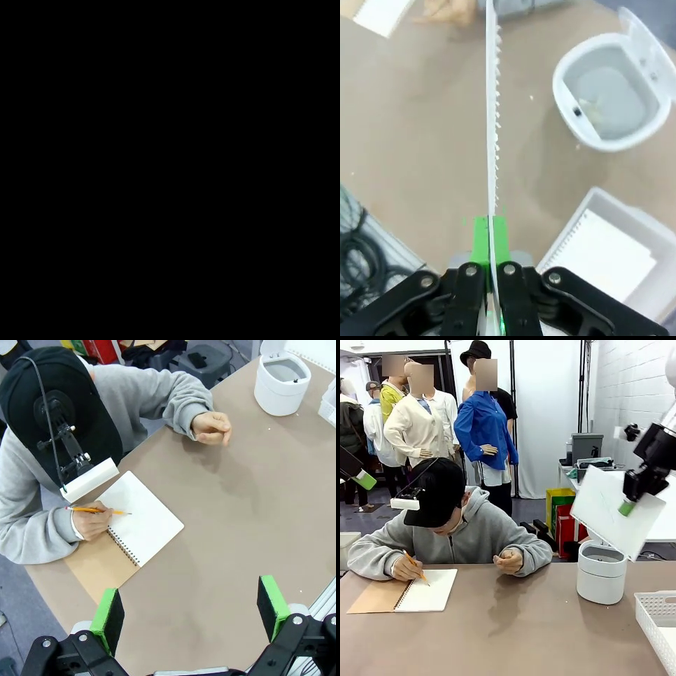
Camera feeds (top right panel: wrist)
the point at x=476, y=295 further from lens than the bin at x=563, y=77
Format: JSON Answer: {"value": false}
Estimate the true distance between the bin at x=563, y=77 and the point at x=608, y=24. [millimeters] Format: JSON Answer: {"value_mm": 203}
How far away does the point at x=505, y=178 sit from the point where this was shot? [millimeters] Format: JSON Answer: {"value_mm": 473}
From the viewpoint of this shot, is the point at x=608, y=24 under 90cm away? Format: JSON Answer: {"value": true}
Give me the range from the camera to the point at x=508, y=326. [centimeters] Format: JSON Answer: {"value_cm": 7.4}
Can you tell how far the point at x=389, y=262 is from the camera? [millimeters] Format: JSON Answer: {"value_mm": 725}
